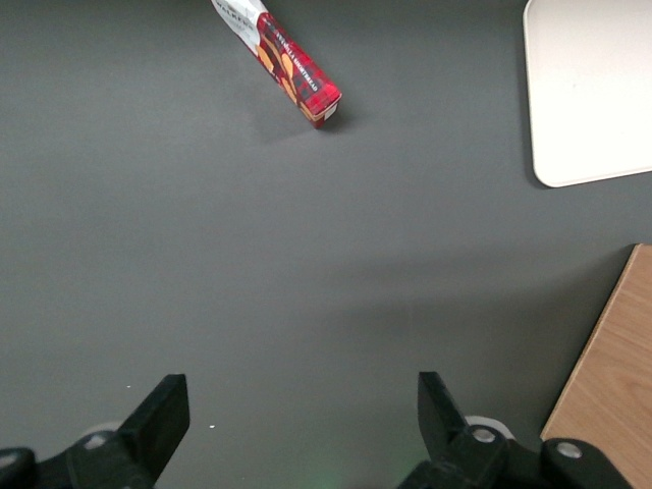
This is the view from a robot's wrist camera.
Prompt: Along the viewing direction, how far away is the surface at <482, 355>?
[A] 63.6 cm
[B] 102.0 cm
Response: [A]

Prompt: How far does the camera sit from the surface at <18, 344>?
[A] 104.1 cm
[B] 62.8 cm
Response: [B]

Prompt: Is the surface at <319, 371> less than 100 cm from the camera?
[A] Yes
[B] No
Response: [A]

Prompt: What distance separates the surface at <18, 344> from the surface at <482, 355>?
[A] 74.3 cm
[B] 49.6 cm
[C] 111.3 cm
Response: [A]

